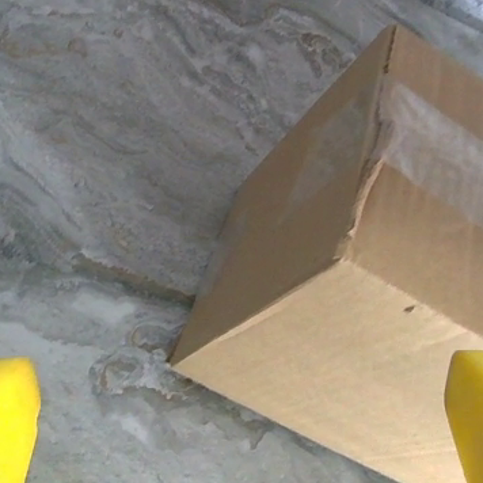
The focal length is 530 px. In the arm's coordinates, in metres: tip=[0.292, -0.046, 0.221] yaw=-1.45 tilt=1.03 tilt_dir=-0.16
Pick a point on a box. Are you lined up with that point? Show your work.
Box: pixel (422, 221)
Going straight down, the gripper lands at: (63, 449)
Error right in the picture ~ 0.086 m
Error up in the picture ~ 0.064 m
Picture right, in the arm's axes = (cos(yaw), sin(yaw)) = (cos(-1.45), sin(-1.45)) = (0.121, -0.993)
Picture up, in the arm's axes = (-sin(yaw), cos(yaw)) = (0.993, 0.121)
Move = error right * picture right + error up * picture up = 0.086 * (0.121, -0.993) + 0.064 * (0.993, 0.121) = (0.074, -0.078) m
Goal = tip + move = (0.292, -0.046) + (0.074, -0.078) = (0.366, -0.124) m
Length of the move = sqrt(0.074**2 + (-0.078)**2) = 0.108 m
Lined up (within 0.02 m)? 0.108 >= 0.02, so no
